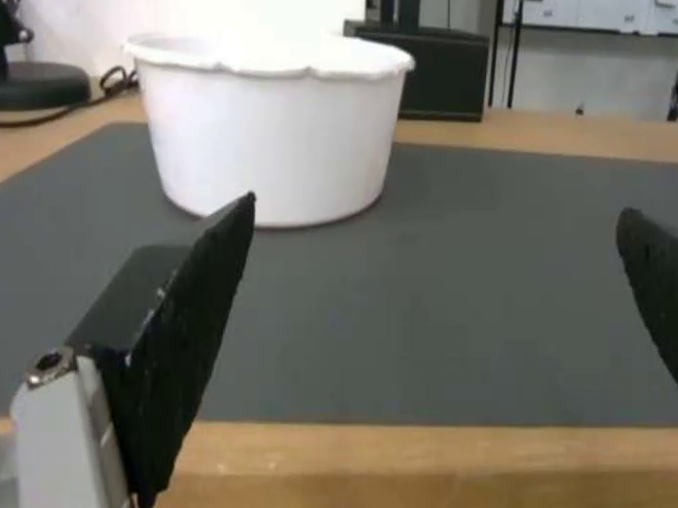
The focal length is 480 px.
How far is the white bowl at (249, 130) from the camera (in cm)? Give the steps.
Physical size ≈ 18.5 cm
Opposite edges: (150, 129), (392, 133)
Size in the image = sqrt((392 - 150)^2 + (133 - 129)^2) = 242 px
Depth = focal length * physical size / size in the image = 480 * 18.5 / 242 = 36.7 cm
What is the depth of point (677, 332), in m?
0.102
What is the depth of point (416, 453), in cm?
20.8
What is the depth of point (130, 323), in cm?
8.2
